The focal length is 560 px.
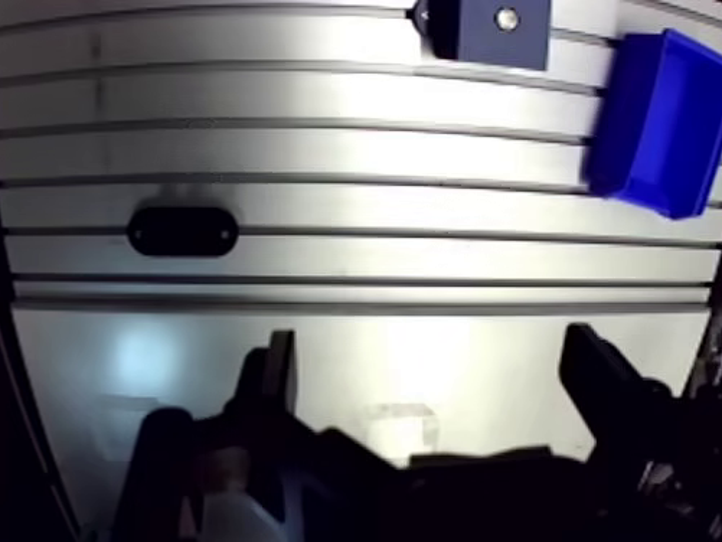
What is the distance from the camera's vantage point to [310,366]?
0.549m

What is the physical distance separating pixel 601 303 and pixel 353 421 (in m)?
0.304

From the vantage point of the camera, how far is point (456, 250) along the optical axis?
0.526 m

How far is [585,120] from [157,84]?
0.394 m

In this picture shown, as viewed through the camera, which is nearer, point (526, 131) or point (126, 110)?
point (126, 110)

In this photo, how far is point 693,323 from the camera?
58.0 centimetres

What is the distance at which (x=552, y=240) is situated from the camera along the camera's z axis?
53.8 cm

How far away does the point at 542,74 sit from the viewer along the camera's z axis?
0.463 meters

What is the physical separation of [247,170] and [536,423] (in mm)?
429

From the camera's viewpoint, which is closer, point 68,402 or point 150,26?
point 150,26

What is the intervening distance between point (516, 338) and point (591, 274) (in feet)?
0.347

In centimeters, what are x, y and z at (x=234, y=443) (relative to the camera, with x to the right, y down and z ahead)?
(-2.8, 3.8, 11.7)

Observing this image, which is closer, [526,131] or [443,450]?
[526,131]

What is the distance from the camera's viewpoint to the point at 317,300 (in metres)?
0.537

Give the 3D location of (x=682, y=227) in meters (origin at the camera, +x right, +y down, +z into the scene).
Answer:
(0.359, -0.049, 0.541)

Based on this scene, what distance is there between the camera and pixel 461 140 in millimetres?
483

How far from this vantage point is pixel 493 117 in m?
0.477

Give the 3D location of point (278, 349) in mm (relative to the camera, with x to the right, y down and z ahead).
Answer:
(-22, 21, 147)

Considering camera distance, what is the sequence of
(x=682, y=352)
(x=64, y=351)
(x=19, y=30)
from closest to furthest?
1. (x=19, y=30)
2. (x=64, y=351)
3. (x=682, y=352)

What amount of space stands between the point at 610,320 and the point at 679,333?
115 millimetres

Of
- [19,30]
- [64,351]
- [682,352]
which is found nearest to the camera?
[19,30]

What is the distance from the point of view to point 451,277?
0.538m

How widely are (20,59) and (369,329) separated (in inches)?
16.74
